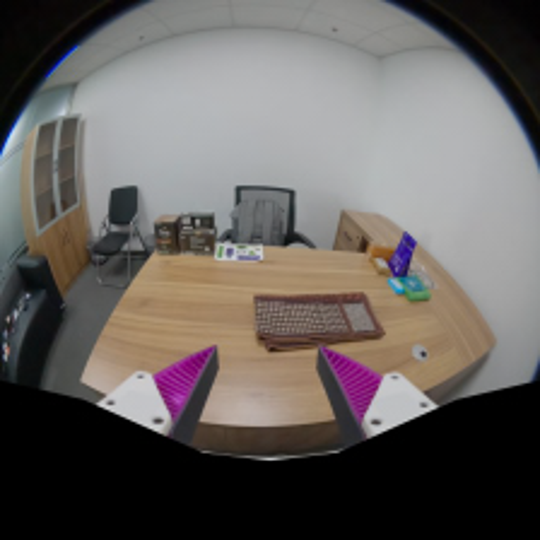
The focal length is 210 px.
Question: How far would I have to move to get from the wooden table @ (x=206, y=309) to the brown checked towel @ (x=317, y=317) in a straight line?
Answer: 31.4 centimetres

Question: Could you work out the distance between the spot at (x=208, y=194) and the spot at (x=235, y=268)?
Answer: 131.0 centimetres

Question: What is the direct line distance between the spot at (x=278, y=329) and the spot at (x=401, y=394)?
Answer: 46.5 centimetres

Question: Tell me which of the spot at (x=278, y=329) and the spot at (x=208, y=194) is more distant from the lens.
Answer: the spot at (x=208, y=194)

Question: Let me know how far beyond the wooden table @ (x=206, y=309) the spot at (x=186, y=167) sits along the viewing direction.
Answer: 105.7 centimetres

Question: Report the depth value at the spot at (x=382, y=169).
Answer: 163.1 centimetres

Question: Range to the brown checked towel @ (x=317, y=317)?
Answer: 57.2 centimetres

